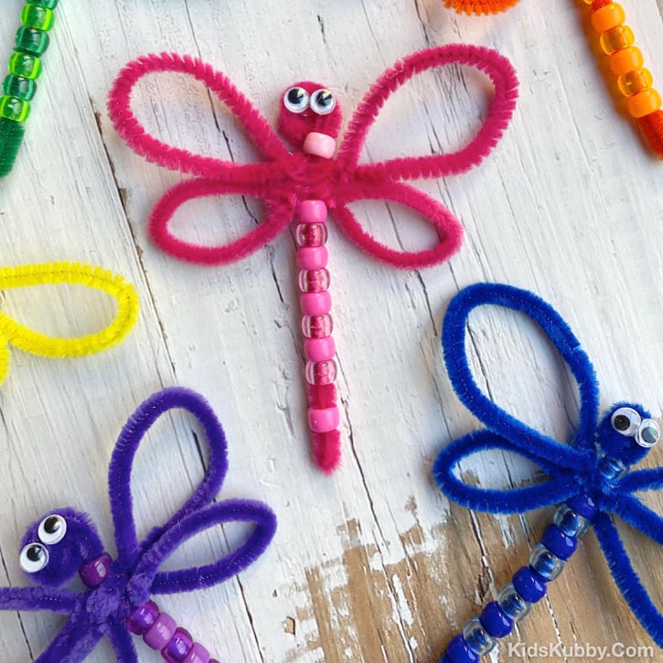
Relative to the camera, the dragonfly head located at 58,546 sits at a depth of 28.7 cm.
From the look of it, point 622,33 is 30.9 cm from the camera.
Along the camera's viewing axis, the pair of googly eyes located at 47,539 is 28.1 cm out.
The photo places point 37,140 at a depth of 30.3 cm.
Seen from the camera, the looped wing located at 489,406 lies at a depth of 29.5 cm.
The estimated depth of the dragonfly wing located at 128,455 from the camera is 28.9 cm.
In this image, the depth of point 640,433 is roughly 29.0 cm.
The pair of googly eyes located at 47,539 lies at a distance from the looped wing located at 489,406 of about 13.3 cm.
